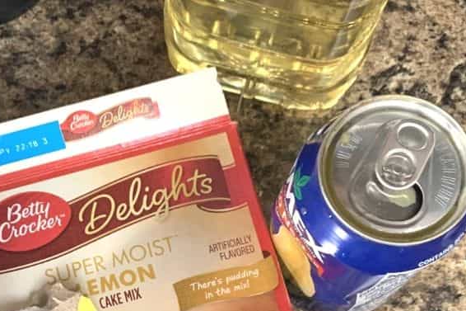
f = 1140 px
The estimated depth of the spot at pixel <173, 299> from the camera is 50 cm.
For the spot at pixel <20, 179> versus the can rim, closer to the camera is the can rim.
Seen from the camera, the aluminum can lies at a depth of 42 cm.
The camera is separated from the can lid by 42 cm.
